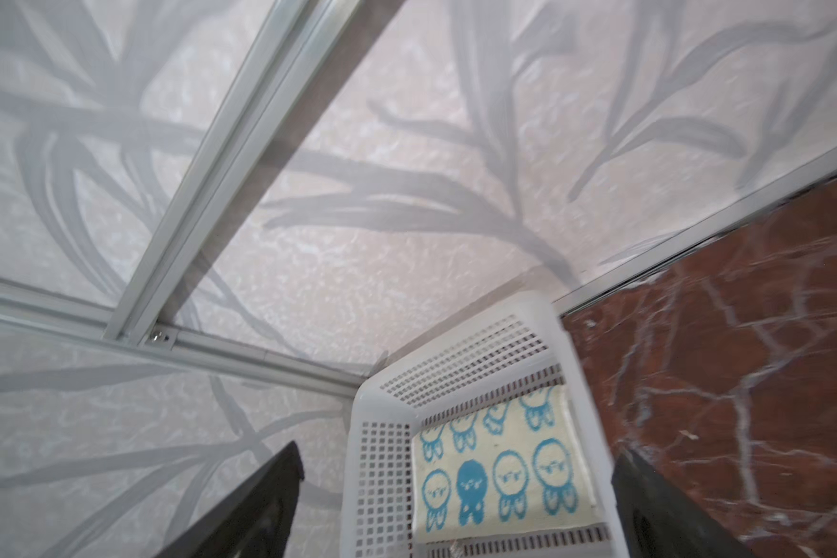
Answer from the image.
> how far forward must the claw go to be level with the white basket near (x=506, y=352)
Give it in mm. A rough figure will do. Just the number.
278
> How far ahead of the fingertips, along the gripper's axis, is the cloth near (x=500, y=469)? Give it in mm. A rough figure will do. Just the number.
194
> Left or right of the gripper: the white basket near (x=506, y=352)?
right
> From the jaws, how far left or right is the cloth near (x=500, y=469)? Give it in mm. A rough figure will do.
right by 57
